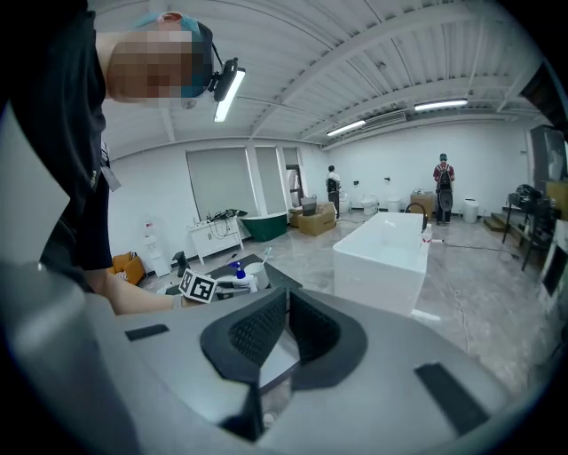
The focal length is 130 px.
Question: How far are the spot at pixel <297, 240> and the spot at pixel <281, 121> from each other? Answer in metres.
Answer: 2.95 m

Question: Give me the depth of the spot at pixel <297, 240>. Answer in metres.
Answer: 2.91 m

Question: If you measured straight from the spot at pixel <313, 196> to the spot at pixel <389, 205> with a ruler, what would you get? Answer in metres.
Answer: 2.24 m

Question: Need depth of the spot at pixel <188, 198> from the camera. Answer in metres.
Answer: 2.62 m

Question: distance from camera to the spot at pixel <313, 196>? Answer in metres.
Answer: 3.01 m

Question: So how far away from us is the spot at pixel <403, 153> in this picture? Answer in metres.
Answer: 2.86 m

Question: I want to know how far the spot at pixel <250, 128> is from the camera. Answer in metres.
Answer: 2.95 m

